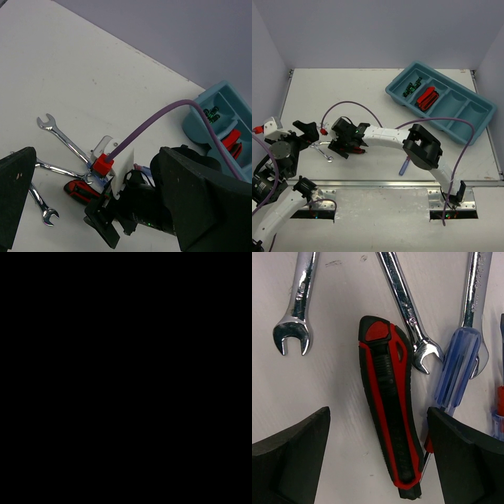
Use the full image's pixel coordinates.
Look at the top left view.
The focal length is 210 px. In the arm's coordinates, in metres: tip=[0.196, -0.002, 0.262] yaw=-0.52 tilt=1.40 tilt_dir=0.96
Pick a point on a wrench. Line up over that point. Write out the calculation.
Wrench: at (61, 136)
Spot straight below the gripper: (38, 203)
Gap right in the image ≈ 0.030 m
Gap up in the image ≈ 0.141 m
Image right, in the arm's axes = (cos(yaw), sin(yaw)) = (cos(-0.52), sin(-0.52)) = (0.868, -0.497)
Image up, in the arm's axes = (-sin(yaw), cos(yaw)) = (0.497, 0.868)
Move = gap right × image right + gap up × image up = 0.030 × (0.868, -0.497) + 0.141 × (0.497, 0.868) = (0.096, 0.107) m
Goal = tip + move = (0.196, -0.002) + (0.096, 0.107) = (0.292, 0.105) m
Length of the move = √(0.096² + 0.107²) = 0.144 m
Lined up before moving (within 0.02 m)? 0.144 ≥ 0.02, so no
